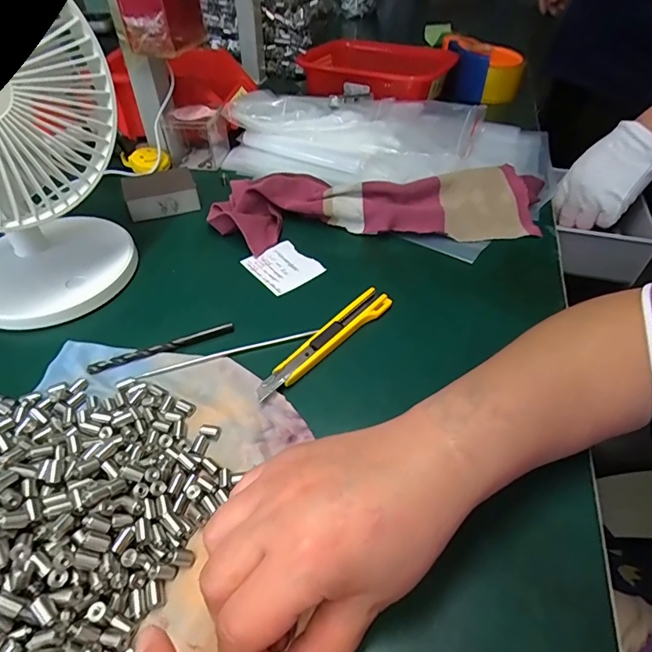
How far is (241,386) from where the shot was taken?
0.305m

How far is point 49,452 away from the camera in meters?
0.245

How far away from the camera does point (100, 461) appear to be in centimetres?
24.1

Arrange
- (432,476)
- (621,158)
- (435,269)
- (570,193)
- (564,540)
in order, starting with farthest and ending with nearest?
(570,193) > (621,158) > (435,269) > (564,540) > (432,476)

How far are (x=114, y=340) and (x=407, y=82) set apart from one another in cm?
48.4

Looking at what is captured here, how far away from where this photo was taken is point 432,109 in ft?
1.856

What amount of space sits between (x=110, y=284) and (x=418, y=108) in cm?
42.8

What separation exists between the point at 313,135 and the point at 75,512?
1.436 ft

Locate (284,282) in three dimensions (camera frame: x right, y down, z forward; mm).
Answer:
(-35, -37, 379)

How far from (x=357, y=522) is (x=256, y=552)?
4.1 centimetres

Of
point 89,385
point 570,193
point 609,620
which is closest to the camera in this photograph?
point 609,620

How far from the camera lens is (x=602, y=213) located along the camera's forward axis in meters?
0.506

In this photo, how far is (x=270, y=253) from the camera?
1.345 feet

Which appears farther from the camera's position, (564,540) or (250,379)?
(250,379)

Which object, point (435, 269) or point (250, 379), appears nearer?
point (250, 379)

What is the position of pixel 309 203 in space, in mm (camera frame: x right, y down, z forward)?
(-16, -118, 431)

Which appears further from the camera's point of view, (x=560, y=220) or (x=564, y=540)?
(x=560, y=220)

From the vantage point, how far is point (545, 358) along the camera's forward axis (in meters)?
0.243

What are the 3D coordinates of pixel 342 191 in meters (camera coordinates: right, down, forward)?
(0.016, -0.126, 0.418)

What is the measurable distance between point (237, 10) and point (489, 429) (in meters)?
0.785

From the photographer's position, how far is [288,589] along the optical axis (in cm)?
15.9

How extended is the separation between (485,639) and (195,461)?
0.171m

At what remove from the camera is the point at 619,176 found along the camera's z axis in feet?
1.593
